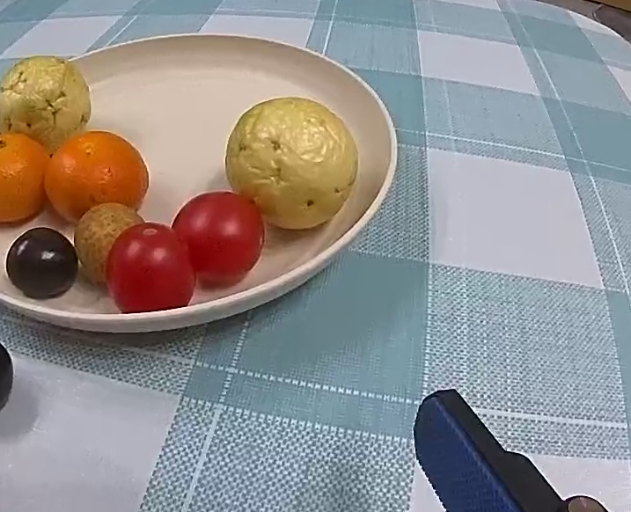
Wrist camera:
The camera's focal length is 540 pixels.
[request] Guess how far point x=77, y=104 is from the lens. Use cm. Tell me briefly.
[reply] Around 23.1 centimetres.
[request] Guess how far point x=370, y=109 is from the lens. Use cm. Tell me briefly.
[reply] Around 24.4 centimetres.
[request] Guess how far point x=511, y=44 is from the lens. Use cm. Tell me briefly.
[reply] Around 36.7 centimetres.
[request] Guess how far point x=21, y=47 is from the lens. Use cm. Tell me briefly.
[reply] Around 36.1 centimetres.
